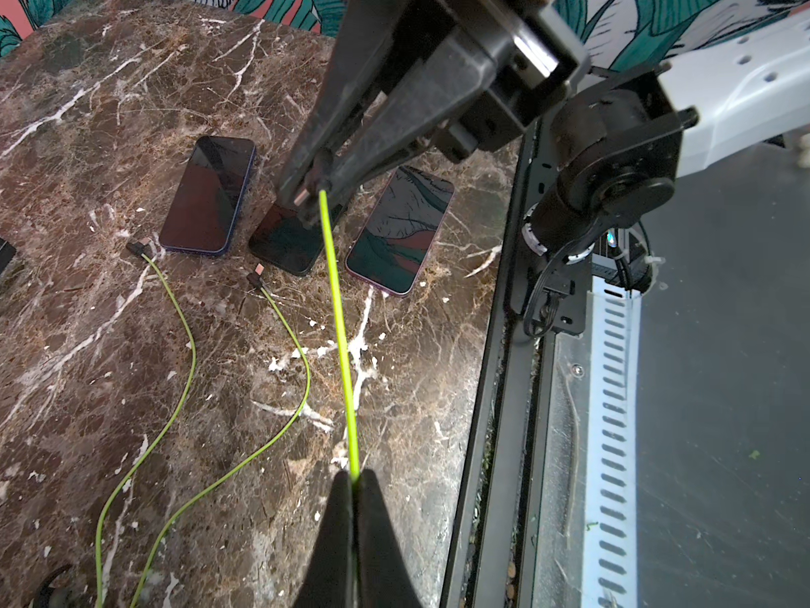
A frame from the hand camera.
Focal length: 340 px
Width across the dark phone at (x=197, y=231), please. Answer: 7.3 cm
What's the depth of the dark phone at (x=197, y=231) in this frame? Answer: 35.2 cm
